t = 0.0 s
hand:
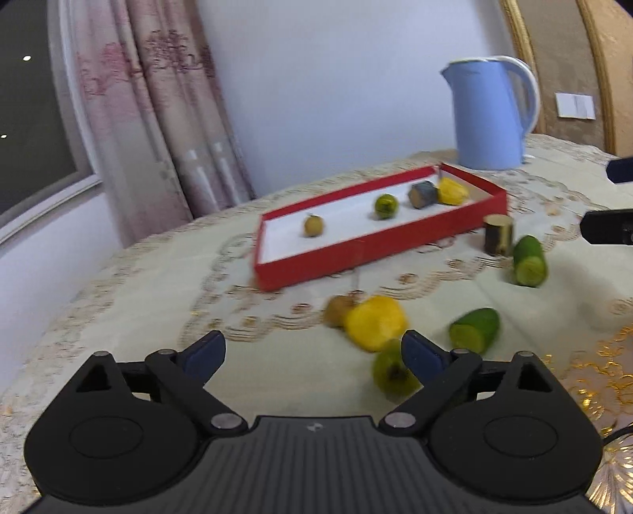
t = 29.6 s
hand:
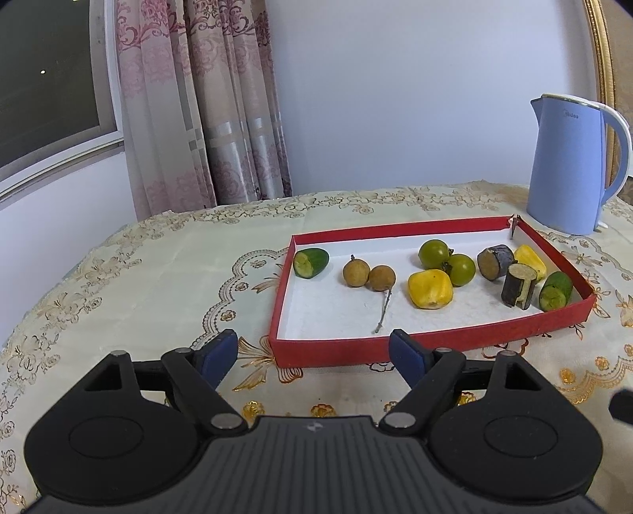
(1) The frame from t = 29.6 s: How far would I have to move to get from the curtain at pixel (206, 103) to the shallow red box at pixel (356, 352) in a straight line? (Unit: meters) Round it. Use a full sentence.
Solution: In the real scene, the curtain at pixel (206, 103) and the shallow red box at pixel (356, 352) are separated by 0.86 m, point to point.
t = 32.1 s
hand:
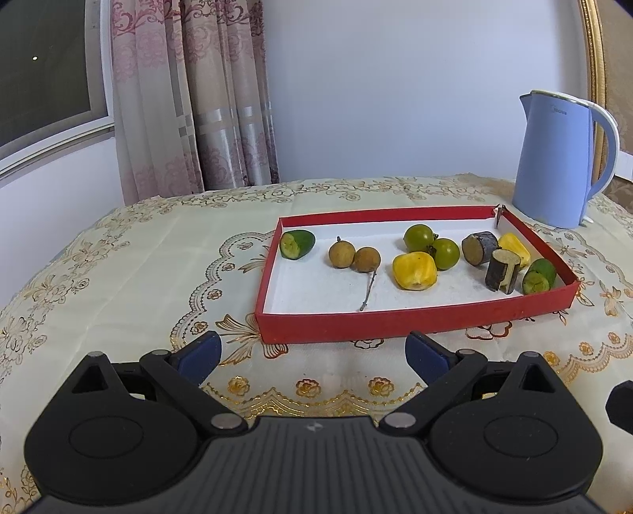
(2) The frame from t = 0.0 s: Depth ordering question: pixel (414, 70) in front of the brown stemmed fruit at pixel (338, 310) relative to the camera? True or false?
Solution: false
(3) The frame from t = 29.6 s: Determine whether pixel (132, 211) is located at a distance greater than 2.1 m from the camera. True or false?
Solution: false
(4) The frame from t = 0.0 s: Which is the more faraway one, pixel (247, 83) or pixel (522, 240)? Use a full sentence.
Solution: Looking at pixel (247, 83) and pixel (522, 240), the one further back is pixel (247, 83).
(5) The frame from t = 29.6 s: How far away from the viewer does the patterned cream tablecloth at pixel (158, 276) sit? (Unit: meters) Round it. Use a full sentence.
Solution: The distance between the lens and the patterned cream tablecloth at pixel (158, 276) is 0.39 m.
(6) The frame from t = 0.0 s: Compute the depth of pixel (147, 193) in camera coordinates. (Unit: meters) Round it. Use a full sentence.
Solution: Pixel (147, 193) lies at roughly 0.83 m from the camera.
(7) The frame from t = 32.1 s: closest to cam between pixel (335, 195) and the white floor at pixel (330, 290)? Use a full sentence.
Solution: Depth-wise, of pixel (335, 195) and the white floor at pixel (330, 290), the nearer is the white floor at pixel (330, 290).
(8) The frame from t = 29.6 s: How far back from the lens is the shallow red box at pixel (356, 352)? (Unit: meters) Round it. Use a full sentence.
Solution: The camera sees the shallow red box at pixel (356, 352) at a depth of 0.22 m.
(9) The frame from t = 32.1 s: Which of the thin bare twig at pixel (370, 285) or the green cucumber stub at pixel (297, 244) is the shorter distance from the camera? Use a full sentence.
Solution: Comparing how far the thin bare twig at pixel (370, 285) and the green cucumber stub at pixel (297, 244) are from the camera, the nearer is the thin bare twig.
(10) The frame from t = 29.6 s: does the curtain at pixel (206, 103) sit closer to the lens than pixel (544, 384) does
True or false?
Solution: false
